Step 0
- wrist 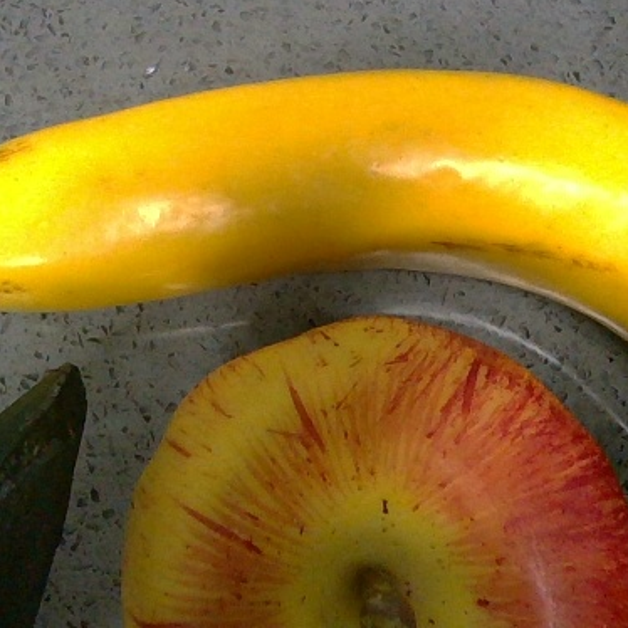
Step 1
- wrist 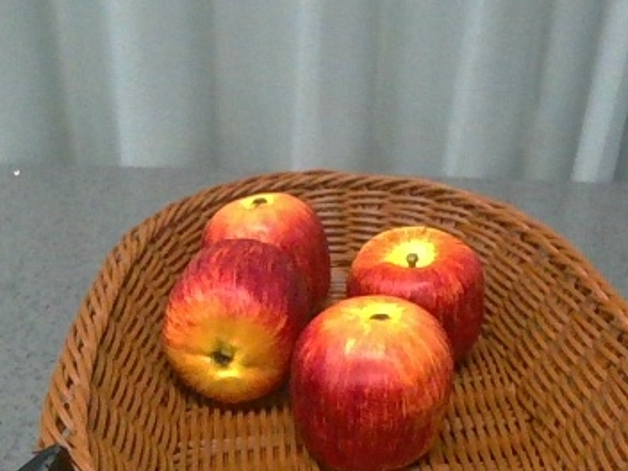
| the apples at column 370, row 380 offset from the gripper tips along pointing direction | 142 millimeters. |
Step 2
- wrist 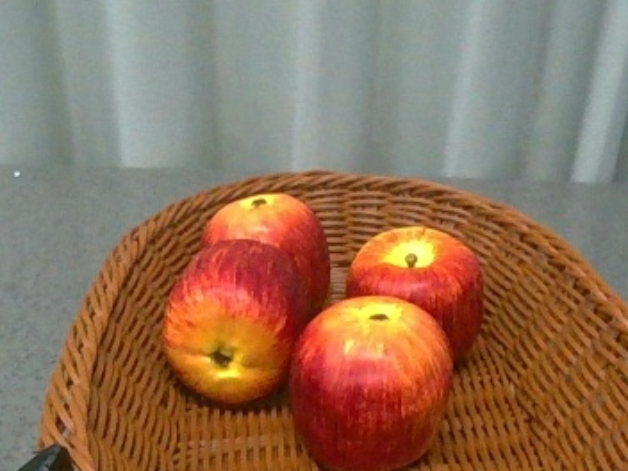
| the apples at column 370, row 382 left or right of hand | Right. |
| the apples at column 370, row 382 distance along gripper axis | 143 millimeters. |
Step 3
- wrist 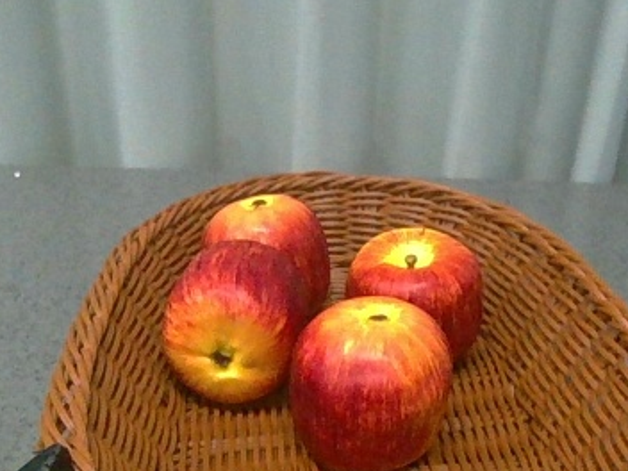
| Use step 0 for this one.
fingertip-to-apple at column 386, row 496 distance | 29 millimeters. |
